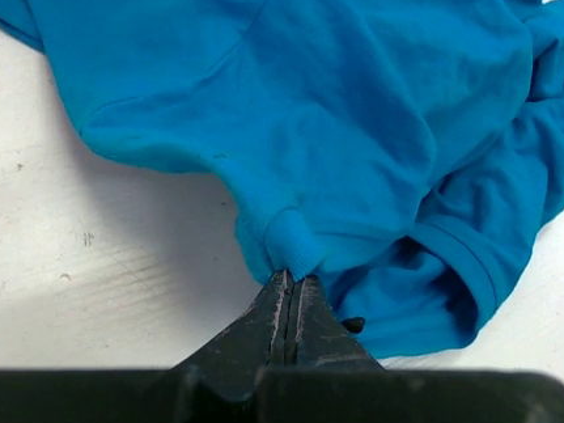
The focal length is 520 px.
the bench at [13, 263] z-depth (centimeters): 23.2
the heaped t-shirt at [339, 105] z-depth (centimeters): 22.9
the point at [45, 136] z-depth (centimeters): 25.1
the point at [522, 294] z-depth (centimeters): 30.6
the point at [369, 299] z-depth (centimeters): 23.8
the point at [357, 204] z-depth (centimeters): 21.4
